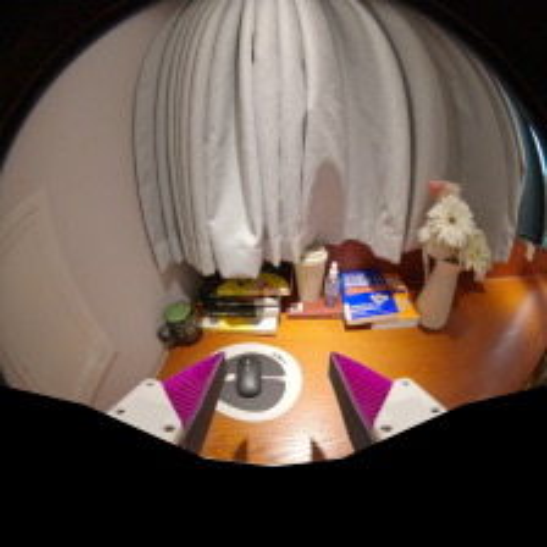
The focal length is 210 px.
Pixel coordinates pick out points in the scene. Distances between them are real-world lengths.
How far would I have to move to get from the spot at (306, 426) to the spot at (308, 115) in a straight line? around 23.7 inches
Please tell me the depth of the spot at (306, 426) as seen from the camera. around 13.4 inches
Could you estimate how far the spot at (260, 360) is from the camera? around 19.0 inches
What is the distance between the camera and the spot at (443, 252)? around 14.2 inches
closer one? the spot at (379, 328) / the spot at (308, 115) the spot at (308, 115)
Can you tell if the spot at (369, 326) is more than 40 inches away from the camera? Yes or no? no
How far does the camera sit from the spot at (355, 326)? around 21.6 inches
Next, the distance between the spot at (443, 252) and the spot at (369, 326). around 11.2 inches
